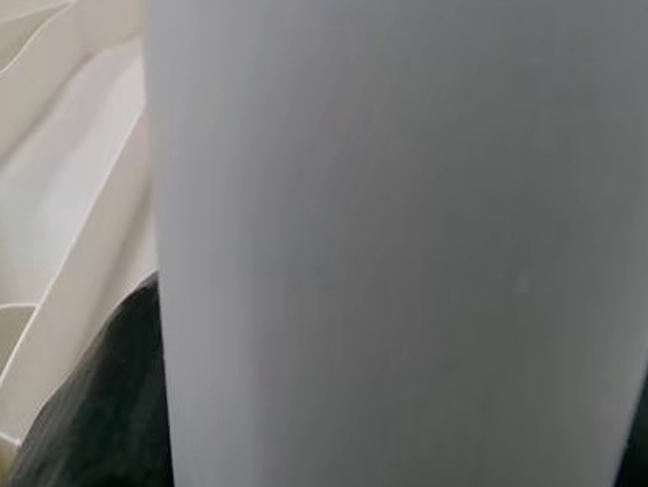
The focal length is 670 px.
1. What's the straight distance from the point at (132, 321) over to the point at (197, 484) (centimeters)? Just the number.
1.8
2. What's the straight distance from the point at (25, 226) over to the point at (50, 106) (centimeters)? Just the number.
9.8
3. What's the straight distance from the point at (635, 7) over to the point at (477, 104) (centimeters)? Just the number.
1.3
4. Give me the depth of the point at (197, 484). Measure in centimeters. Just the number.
5.8
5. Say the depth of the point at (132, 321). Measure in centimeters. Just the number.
6.8
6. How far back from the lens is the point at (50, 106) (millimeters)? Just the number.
323
